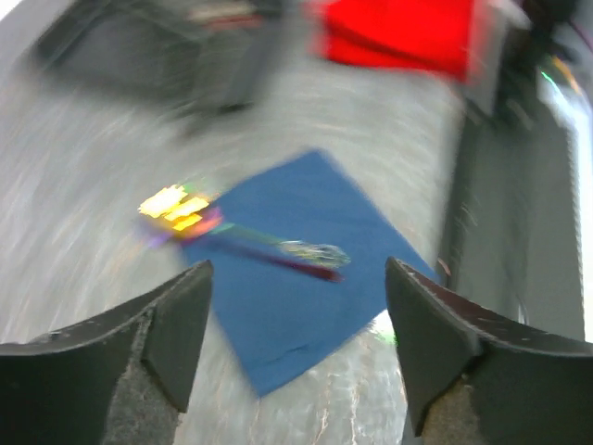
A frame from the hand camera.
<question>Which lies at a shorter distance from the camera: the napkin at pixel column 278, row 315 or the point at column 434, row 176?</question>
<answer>napkin at pixel column 278, row 315</answer>
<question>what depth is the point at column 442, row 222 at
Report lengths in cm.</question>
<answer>37</answer>
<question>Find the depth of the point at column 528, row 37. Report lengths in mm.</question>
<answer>398</answer>
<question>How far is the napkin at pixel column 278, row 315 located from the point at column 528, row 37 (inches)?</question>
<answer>16</answer>
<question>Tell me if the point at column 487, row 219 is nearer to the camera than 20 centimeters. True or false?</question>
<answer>False</answer>
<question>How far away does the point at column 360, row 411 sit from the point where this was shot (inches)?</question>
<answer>12</answer>
